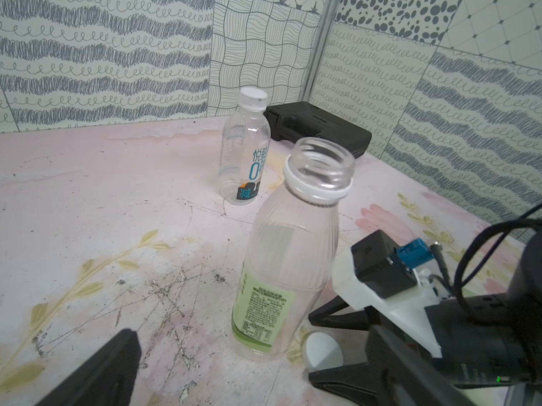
the round white plastic cap located at [322, 354] distance (gripper tips) (millimeters): 197
the taller bottle located at [246, 135] distance (gripper tips) (millimeters): 285
the slim bottle located at [294, 236] distance (gripper tips) (millimeters): 66
